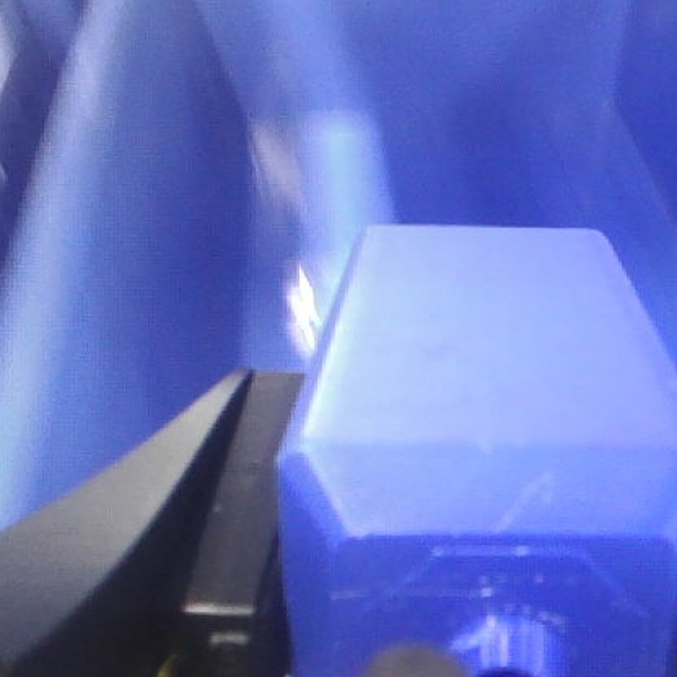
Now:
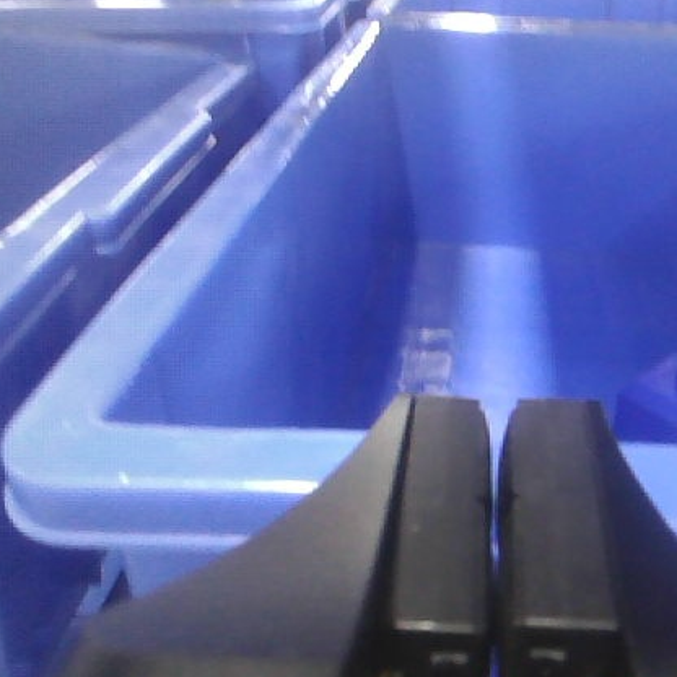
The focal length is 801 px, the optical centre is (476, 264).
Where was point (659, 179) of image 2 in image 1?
[487, 38]
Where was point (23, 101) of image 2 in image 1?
out of view
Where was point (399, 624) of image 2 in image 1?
on the gripper
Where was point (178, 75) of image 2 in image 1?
out of view
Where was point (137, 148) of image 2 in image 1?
out of view
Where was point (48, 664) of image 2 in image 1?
out of view
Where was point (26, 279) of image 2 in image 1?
out of view
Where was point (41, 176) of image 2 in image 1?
out of view
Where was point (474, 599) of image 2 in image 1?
on the gripper
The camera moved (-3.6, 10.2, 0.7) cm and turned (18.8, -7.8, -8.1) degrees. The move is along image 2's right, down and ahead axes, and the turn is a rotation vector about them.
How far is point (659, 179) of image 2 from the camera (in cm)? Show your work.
Same point in image 1: (487, 38)
Lens distortion: small
With the camera's turn undone = (487, 38) rotated by (-18.8, 7.8, 8.1) degrees = (608, 316)
Parallax in y = 316 − 179 = 137 px
Pixels from centre = 316 − 264 = 52 px
Depth = (focal length × move down − pixels from centre × move ahead) ÷ parallax = (801 × 10.2 − 52 × 0.7) ÷ 137 = (8170.2 − 36.4) ÷ 137 = 8133.8 ÷ 137 = 59.4 cm
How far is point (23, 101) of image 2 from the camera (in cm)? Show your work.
Same point in image 1: out of view, so can't triangulate
Depth by eye ≈ 46.4 cm
